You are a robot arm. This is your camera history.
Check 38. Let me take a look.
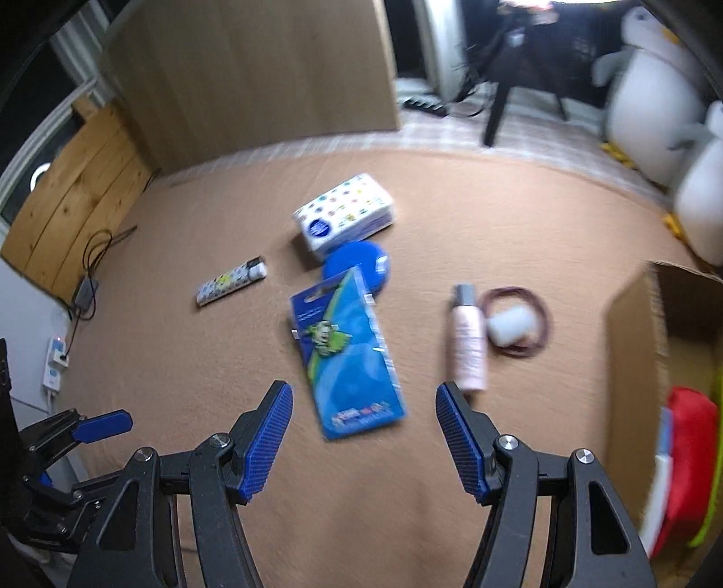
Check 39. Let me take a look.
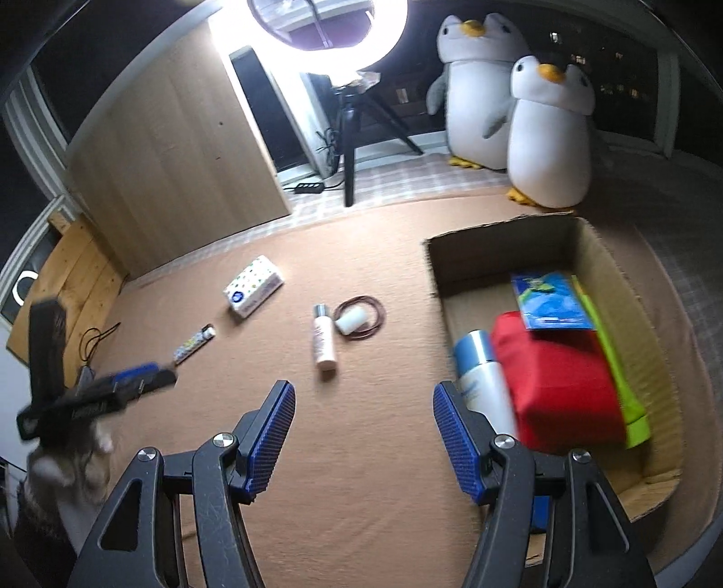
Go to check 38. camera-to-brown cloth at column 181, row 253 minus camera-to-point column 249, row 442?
22.1 centimeters behind.
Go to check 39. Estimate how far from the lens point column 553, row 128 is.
19.9 centimeters, roughly.
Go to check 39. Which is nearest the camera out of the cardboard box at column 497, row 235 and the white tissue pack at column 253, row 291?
The cardboard box sits closer.
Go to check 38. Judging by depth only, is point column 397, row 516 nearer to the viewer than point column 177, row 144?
yes
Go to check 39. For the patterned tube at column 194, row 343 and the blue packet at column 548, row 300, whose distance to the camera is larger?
The patterned tube is more distant.
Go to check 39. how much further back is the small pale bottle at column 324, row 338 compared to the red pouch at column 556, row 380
By about 11.8 centimeters.
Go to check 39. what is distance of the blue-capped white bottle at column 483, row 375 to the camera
17.2 centimeters.
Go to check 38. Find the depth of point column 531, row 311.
Close to 16.9 centimeters.
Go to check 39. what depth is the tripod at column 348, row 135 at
I'd say 35.5 centimeters.
